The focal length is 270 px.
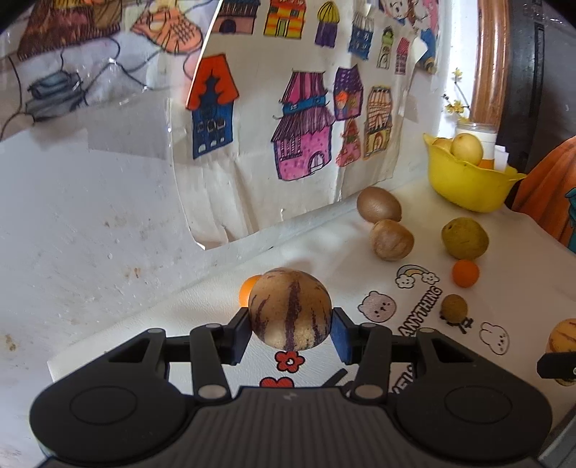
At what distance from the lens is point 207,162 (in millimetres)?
199

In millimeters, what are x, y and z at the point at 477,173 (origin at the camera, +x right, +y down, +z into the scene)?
(301, -123, 342)

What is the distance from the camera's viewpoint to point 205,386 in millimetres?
62

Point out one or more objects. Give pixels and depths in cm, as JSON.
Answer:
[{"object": "brown striped melon", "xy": [290, 309], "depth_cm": 13.0}]

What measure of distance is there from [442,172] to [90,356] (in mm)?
549

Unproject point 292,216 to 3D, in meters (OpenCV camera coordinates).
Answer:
(0.002, -0.034, 0.275)

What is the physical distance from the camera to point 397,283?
263 mm

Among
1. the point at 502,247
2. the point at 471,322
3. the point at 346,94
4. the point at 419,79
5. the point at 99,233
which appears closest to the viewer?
the point at 99,233

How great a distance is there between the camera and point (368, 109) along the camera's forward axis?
29.5cm

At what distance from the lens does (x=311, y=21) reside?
17.5cm

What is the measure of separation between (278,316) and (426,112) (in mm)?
501

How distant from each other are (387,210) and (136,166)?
28.8 centimetres

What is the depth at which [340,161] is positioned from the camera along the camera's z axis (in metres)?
0.293

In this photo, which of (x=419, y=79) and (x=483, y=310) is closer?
(x=483, y=310)

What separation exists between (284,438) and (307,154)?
0.260m

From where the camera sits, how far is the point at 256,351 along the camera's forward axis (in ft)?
0.637

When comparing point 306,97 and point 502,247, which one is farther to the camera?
point 502,247

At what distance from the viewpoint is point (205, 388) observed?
0.061m
